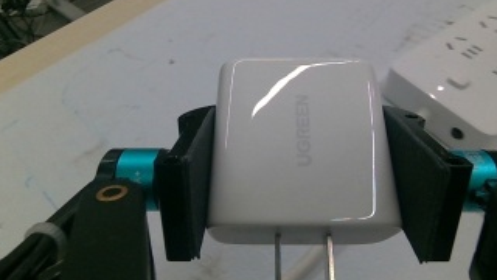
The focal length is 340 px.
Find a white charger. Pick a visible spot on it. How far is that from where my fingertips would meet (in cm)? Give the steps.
Where the fingertips would meet: at (296, 151), depth ≈ 11.4 cm
White charger: at (302, 190), depth ≈ 7.6 cm
Ahead = object depth - fingertip depth = 7.6 - 11.4 = -3.8 cm
Right of the fingertips ≈ -0.2 cm
Down from the fingertips ≈ 0.6 cm
Distance = sqrt(ahead^2 + right^2 + down^2) = sqrt((-3.8)^2 + (-0.2)^2 + 0.6^2) = 3.9 cm
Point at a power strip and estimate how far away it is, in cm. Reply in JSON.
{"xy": [480, 73], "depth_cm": 23.8}
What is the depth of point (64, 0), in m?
1.559
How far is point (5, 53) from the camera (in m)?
1.287
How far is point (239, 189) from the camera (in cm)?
7.6
